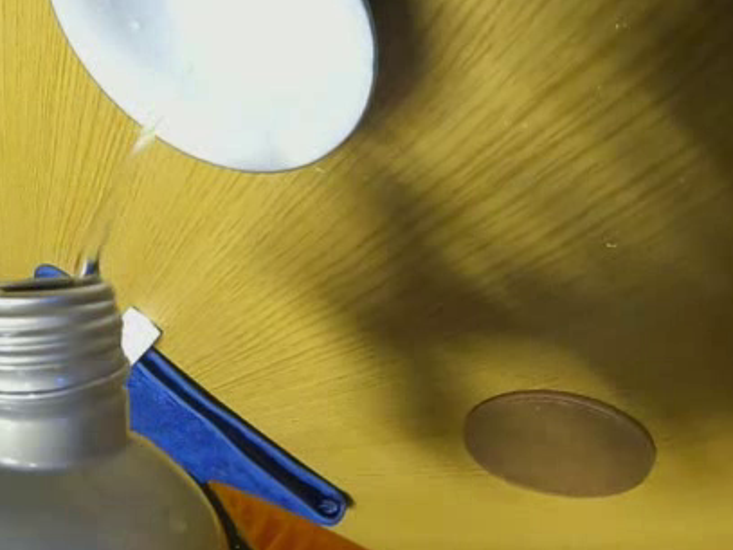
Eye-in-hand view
The camera depth at the spot at pixel (123, 247) is 0.285 m.
The camera sees the spot at pixel (200, 538) at a depth of 0.092 m.
The estimated depth of the spot at pixel (92, 229) from the camera is 0.283 m.
The estimated depth of the spot at pixel (62, 374) from the camera is 0.081 m.
The spot at pixel (344, 469) is at a depth of 0.364 m.
